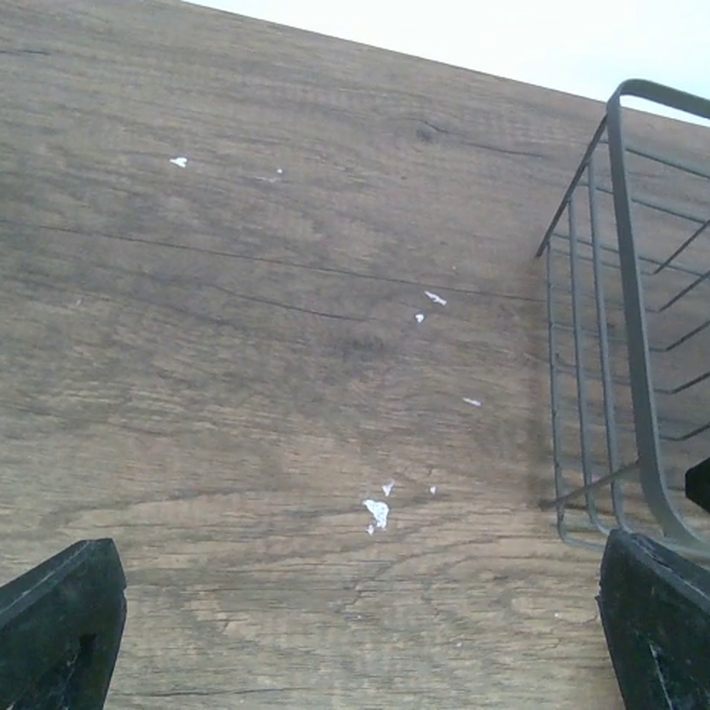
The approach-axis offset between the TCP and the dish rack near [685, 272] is 34.1 centimeters.
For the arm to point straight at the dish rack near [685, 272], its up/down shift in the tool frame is 4.9 centimeters down.
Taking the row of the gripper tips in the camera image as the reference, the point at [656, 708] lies below it.
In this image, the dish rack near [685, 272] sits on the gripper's right.
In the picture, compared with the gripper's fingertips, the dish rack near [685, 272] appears higher.
